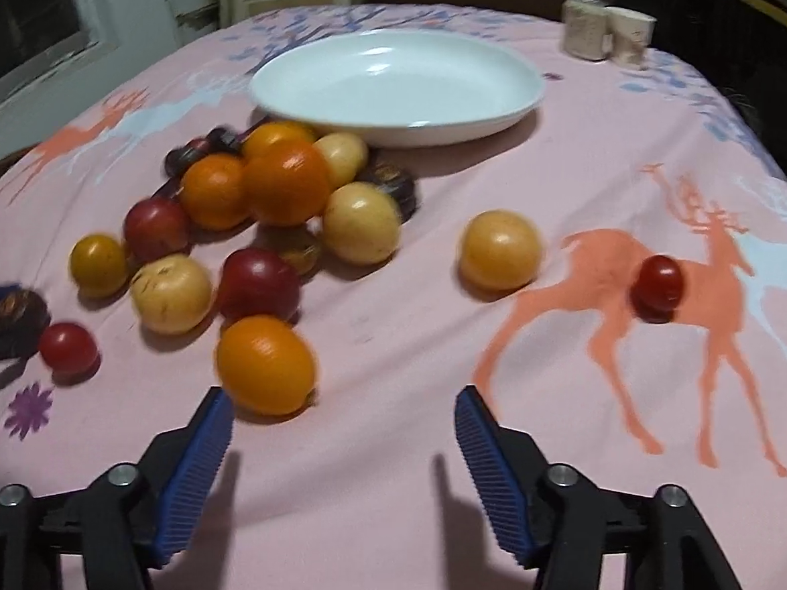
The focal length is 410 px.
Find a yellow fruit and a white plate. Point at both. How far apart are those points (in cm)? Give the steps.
Yellow fruit: at (362, 220), depth ≈ 19.1 cm
White plate: at (407, 86), depth ≈ 35.3 cm
Difference across the image ≈ 16.6 cm
Depth difference = 35.3 - 19.1 = 16.2 cm
Straight-line distance = √(difference across the image² + depth difference²) = √(16.6² + 16.2²) = 23.2 cm
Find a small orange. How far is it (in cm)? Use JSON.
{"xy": [214, 192], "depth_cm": 21.9}
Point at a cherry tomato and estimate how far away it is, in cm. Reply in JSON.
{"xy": [68, 350], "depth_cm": 16.2}
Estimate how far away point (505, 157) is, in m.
0.265
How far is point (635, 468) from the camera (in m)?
0.121
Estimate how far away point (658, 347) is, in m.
0.156
